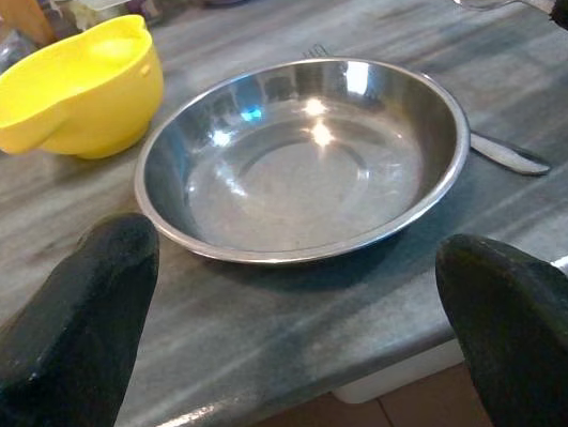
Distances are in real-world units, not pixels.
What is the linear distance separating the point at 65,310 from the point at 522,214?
0.190m

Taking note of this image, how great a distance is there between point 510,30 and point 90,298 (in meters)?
0.341

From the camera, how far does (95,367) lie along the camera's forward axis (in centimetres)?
6.6

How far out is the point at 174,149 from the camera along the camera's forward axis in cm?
23.8

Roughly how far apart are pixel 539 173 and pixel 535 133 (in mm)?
34

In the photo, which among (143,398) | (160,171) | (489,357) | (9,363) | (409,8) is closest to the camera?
(9,363)

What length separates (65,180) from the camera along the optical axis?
0.901 ft

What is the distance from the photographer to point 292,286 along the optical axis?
188 millimetres

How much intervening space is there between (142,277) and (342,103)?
0.196 m

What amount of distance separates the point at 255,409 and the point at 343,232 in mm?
86

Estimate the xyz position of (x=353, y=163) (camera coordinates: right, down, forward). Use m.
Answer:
(0.037, -0.027, 0.233)

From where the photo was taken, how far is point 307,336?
17.1 centimetres

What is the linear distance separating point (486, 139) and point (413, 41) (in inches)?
5.16

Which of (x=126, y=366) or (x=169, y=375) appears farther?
(x=169, y=375)

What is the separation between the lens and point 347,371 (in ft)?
0.532

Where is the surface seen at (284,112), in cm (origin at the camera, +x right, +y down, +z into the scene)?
(0.0, -6.1, 26.3)

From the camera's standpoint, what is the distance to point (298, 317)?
177 mm

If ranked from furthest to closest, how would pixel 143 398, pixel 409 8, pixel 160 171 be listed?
pixel 409 8
pixel 160 171
pixel 143 398

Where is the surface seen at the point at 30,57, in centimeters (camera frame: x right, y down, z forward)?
(-17.4, -10.7, 29.0)

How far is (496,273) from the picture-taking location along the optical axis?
0.079 m

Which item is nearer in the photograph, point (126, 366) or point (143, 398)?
point (126, 366)

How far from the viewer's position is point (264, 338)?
0.568 feet
